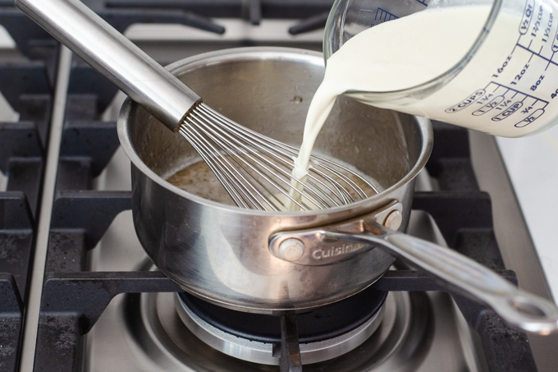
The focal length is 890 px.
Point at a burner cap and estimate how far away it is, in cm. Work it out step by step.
Pixel: (305, 322)
Edges: (195, 314), (379, 309)
Apparent size = √((379 - 195)² + (314 - 309)²) = 184 px
Physical size ≈ 10.3 cm
Depth = focal length × physical size / apparent size = 890 × 10.3 / 184 = 49.8 cm
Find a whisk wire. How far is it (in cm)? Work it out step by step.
Pixel: (267, 167)
Edges: (180, 131), (365, 197)
Apparent size = √((365 - 180)² + (197 - 131)²) = 196 px
Physical size ≈ 11.6 cm
Depth = focal length × physical size / apparent size = 890 × 11.6 / 196 = 52.7 cm
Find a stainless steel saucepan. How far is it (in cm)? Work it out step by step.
Pixel: (295, 238)
Edges: (118, 130), (555, 307)
Apparent size = √((555 - 118)² + (307 - 130)²) = 471 px
Physical size ≈ 24.3 cm
Depth = focal length × physical size / apparent size = 890 × 24.3 / 471 = 45.9 cm
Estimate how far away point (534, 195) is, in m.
0.603
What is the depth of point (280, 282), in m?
0.449
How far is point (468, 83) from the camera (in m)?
0.436
